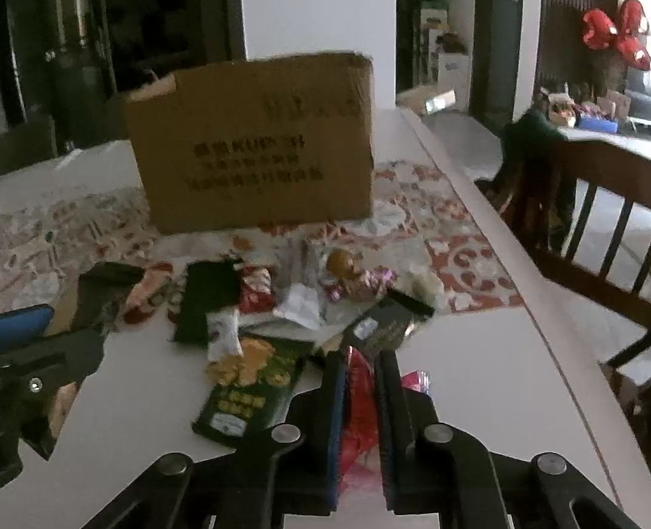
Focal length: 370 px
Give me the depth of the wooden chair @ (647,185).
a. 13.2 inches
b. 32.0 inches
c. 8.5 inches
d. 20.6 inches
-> a
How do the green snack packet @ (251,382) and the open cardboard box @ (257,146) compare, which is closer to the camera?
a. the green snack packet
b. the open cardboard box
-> a
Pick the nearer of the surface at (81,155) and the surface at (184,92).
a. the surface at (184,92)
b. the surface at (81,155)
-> a
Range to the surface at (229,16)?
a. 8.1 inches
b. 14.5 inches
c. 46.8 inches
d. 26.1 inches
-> c
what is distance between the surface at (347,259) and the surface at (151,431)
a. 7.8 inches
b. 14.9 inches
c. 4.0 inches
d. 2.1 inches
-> a
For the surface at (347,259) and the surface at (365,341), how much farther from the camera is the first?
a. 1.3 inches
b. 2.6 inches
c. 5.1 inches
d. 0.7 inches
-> b
